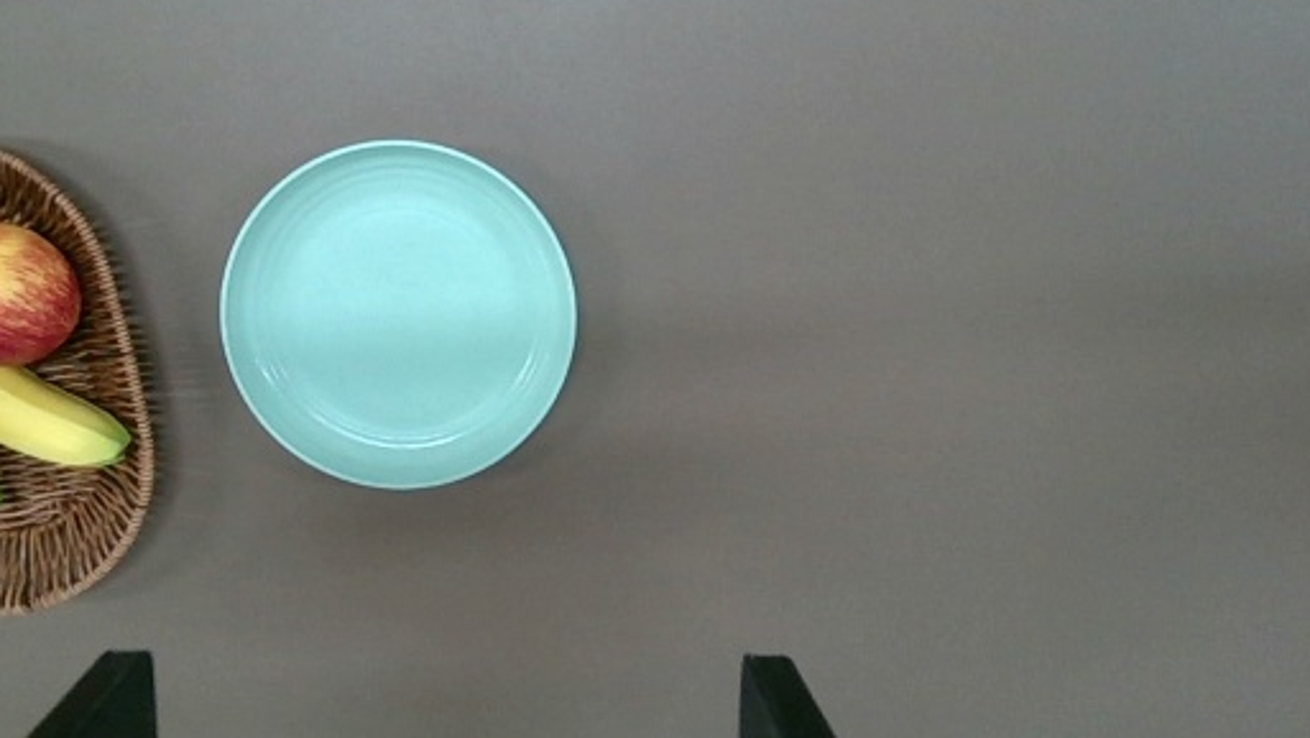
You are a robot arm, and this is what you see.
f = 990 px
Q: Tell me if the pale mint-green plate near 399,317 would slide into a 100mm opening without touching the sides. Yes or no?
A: No.
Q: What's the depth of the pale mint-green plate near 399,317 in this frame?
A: Looks like 57.2cm.
